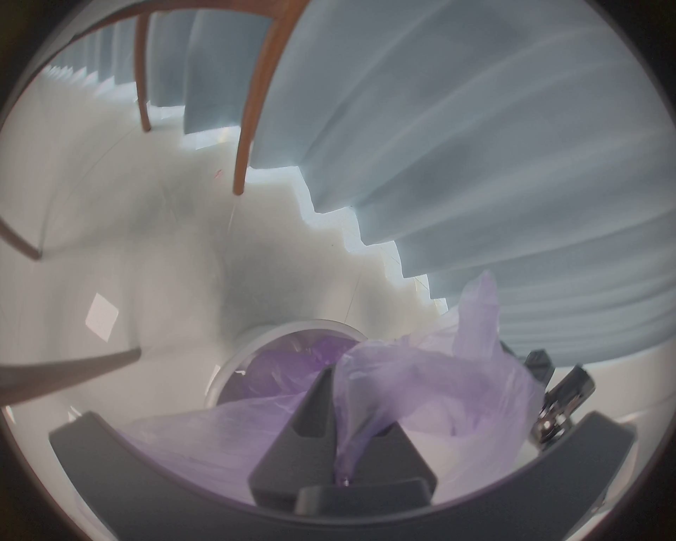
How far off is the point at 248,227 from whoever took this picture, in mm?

391 mm

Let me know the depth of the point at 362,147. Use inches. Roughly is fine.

11 in

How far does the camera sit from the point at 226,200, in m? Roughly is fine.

0.37 m

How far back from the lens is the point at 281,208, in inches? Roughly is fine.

18 in

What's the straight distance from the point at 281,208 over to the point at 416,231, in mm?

392 mm

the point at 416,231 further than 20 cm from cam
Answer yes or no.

yes

